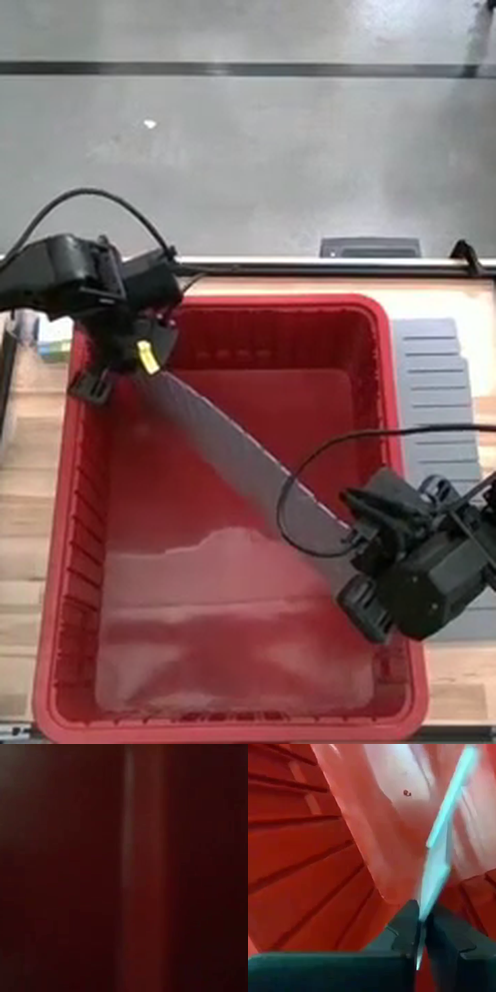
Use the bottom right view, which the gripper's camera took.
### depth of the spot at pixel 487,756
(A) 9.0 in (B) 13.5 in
A

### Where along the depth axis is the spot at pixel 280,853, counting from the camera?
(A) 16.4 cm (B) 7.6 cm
A

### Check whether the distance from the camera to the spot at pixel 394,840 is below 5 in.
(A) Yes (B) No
B

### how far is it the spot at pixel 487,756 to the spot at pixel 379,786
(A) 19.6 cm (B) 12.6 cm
B

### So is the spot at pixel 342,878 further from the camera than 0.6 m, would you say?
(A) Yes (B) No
B

